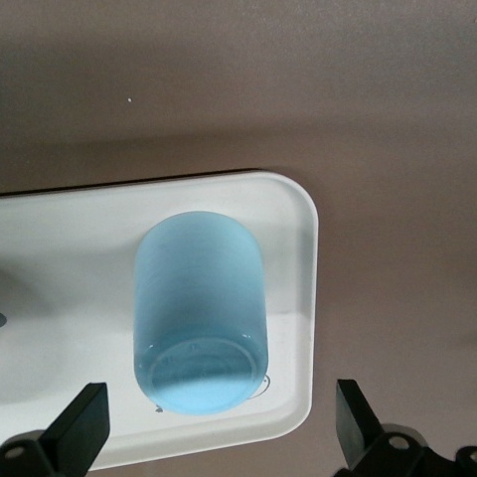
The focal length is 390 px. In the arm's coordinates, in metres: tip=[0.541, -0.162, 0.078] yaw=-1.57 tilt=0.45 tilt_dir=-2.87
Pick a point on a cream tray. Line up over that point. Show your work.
Cream tray: pixel (295, 298)
Going straight down, the gripper lands at: (224, 388)
Error right in the image ≈ 0.053 m
Error up in the image ≈ -0.023 m (measured in the arm's xy plane; from this camera angle, the point appears above the landing spot)
Image right, in the arm's axes = (cos(yaw), sin(yaw)) = (cos(-1.57), sin(-1.57)) = (0.001, -1.000)
Image up, in the arm's axes = (-sin(yaw), cos(yaw)) = (1.000, 0.001)
Move = error right × image right + error up × image up = 0.053 × (0.001, -1.000) + (-0.023) × (1.000, 0.001) = (-0.023, -0.053) m
Goal = tip + move = (0.541, -0.162) + (-0.023, -0.053) = (0.518, -0.215) m
Distance to move = √((-0.023)² + (-0.053)²) = 0.058 m
Lined up to begin with (within 0.02 m)? 0.058 ≥ 0.02, so no
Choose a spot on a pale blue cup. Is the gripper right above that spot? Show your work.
Pale blue cup: pixel (201, 333)
Going straight down, the gripper lands at: (224, 388)
Error right in the image ≈ -0.007 m
Error up in the image ≈ 0.036 m
Image right, in the arm's axes = (cos(yaw), sin(yaw)) = (cos(-1.57), sin(-1.57)) = (0.001, -1.000)
Image up, in the arm's axes = (-sin(yaw), cos(yaw)) = (1.000, 0.001)
Move = error right × image right + error up × image up = -0.007 × (0.001, -1.000) + 0.036 × (1.000, 0.001) = (0.036, 0.007) m
Goal = tip + move = (0.541, -0.162) + (0.036, 0.007) = (0.577, -0.155) m
Distance to move = √(0.036² + 0.007²) = 0.037 m
Lined up (within 0.02 m)? 0.037 ≥ 0.02, so no
